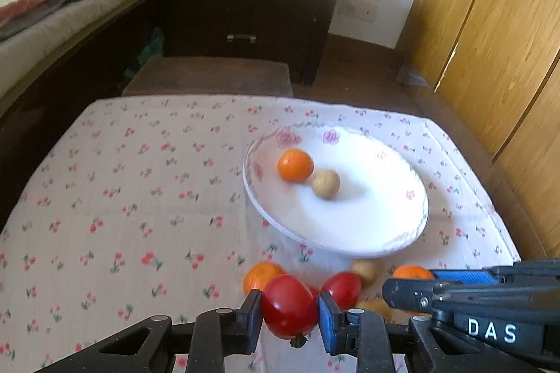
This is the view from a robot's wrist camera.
Measured in real life, the longer item of the white flowered plate located at (377, 212) and the small brown round fruit located at (325, 183) is the white flowered plate.
For the red tomato located at (344, 286) versus the small brown round fruit located at (325, 183) in the camera frame, the vertical direction is down.
The small brown round fruit located at (325, 183), compared to the cherry-print cloth located at (135, 221), appears on the right side in the image.
Left/right direction to push the white flowered plate located at (377, 212) to the cherry-print cloth located at (135, 221): left.
Toward the red tomato located at (344, 286), the cherry-print cloth located at (135, 221) must move in the image in this vertical direction: down.
The red tomato located at (344, 286), when compared with the cherry-print cloth located at (135, 221) in the photo, sits on the right.
The vertical direction in the picture that takes the white flowered plate located at (377, 212) to the red tomato located at (344, 286) is down.
